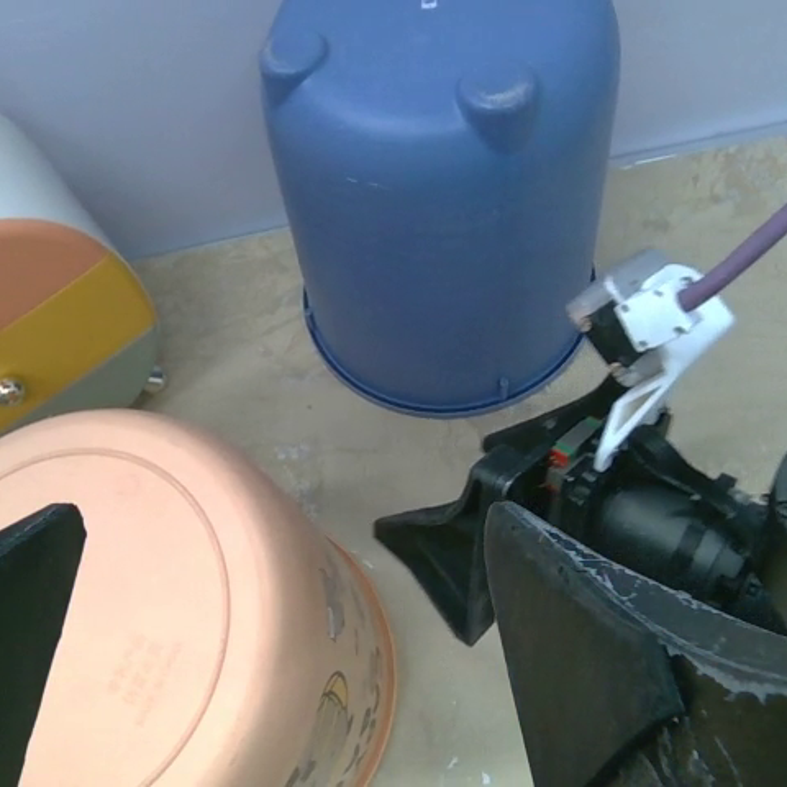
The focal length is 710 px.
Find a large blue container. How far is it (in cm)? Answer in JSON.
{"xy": [440, 99], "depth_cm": 34.0}
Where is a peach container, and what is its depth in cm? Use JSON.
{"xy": [222, 679], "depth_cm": 26.5}
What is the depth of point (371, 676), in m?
0.403
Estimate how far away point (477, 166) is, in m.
0.347
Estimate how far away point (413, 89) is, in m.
0.346
